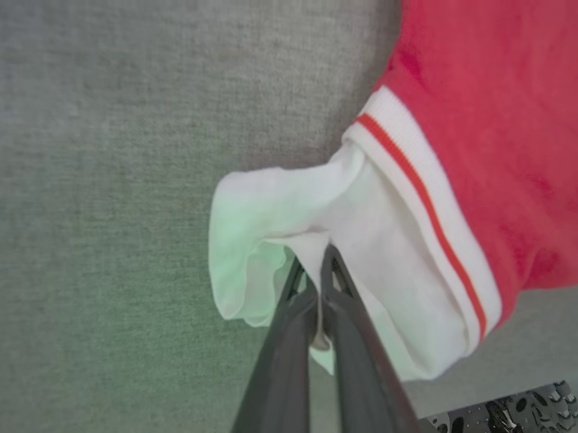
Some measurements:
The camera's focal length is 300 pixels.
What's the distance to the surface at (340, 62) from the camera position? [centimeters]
9.9 centimeters.
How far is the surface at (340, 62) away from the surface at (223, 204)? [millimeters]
61 millimeters.
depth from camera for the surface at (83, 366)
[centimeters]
10.4 centimeters.
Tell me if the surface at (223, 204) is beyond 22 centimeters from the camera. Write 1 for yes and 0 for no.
0
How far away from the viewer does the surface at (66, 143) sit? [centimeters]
9.0 centimeters.
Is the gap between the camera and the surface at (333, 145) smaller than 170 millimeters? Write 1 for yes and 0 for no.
1
